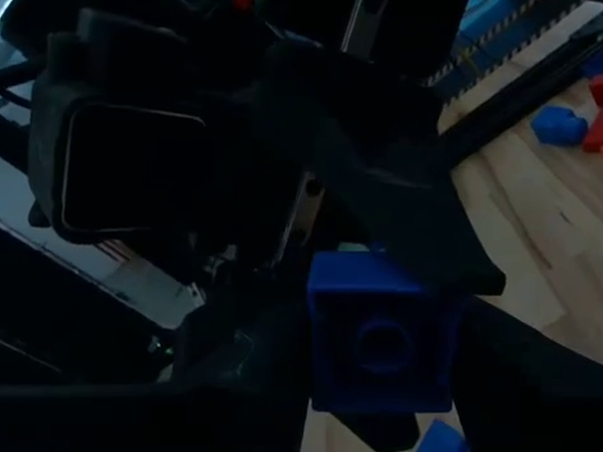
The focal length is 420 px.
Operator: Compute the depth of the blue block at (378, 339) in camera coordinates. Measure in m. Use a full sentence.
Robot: The z-distance from the camera to the blue block at (378, 339) is 0.087 metres.
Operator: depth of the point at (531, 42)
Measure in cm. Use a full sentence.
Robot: The point at (531, 42) has a depth from the camera of 64.9 centimetres.
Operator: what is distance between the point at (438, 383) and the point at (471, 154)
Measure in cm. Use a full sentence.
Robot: In the real scene, the point at (438, 383) and the point at (471, 154) are separated by 55.0 centimetres, point to point.
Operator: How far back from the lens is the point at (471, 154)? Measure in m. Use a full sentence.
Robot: The estimated depth of the point at (471, 154) from the camera is 0.577 metres.
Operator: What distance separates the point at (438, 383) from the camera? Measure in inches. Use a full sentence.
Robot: The depth of the point at (438, 383) is 3.5 inches.
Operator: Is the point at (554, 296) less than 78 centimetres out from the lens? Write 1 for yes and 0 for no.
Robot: 1
